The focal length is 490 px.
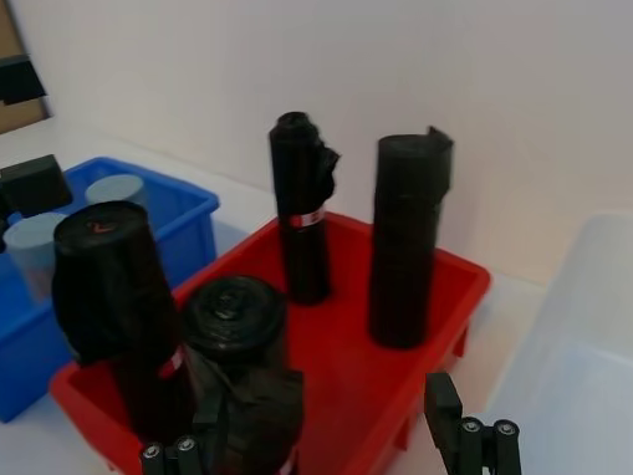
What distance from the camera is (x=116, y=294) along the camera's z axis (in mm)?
235

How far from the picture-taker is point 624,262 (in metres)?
0.34

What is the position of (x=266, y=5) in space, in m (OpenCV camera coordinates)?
(-0.047, -0.218, 0.457)

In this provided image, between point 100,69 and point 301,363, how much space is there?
51.6 cm

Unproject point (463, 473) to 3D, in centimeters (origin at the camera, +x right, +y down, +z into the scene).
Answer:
(3.9, 6.2, 12.9)

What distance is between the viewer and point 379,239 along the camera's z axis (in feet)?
1.09

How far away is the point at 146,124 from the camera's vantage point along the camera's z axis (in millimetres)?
660

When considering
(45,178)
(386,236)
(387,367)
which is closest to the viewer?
(45,178)

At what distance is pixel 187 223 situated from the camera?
0.41m

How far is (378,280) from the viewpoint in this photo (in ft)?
1.15

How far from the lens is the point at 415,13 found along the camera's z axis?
1.259 ft

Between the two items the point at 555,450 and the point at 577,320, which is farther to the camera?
the point at 577,320

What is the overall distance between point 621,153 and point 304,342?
273mm

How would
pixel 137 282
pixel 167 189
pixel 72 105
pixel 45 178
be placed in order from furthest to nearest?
1. pixel 72 105
2. pixel 167 189
3. pixel 137 282
4. pixel 45 178

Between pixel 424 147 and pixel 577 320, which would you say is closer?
pixel 424 147

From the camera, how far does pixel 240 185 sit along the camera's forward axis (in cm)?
59.9

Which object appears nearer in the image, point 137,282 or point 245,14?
point 137,282

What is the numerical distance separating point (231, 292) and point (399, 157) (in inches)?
5.78

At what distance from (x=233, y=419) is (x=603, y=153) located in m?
0.33

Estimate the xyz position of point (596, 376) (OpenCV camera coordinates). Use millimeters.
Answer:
(202, 100, 353)

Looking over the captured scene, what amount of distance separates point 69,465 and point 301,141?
0.26 metres

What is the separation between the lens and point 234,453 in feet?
0.65

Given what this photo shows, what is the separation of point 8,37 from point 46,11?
0.324 feet
